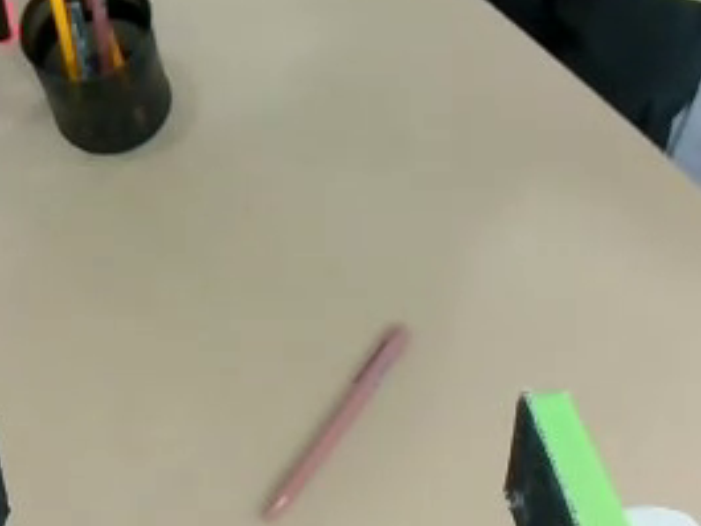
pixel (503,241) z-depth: 0.61 metres
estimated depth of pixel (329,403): 0.57 metres
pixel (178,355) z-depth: 0.57 metres
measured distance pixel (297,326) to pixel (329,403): 0.05 metres
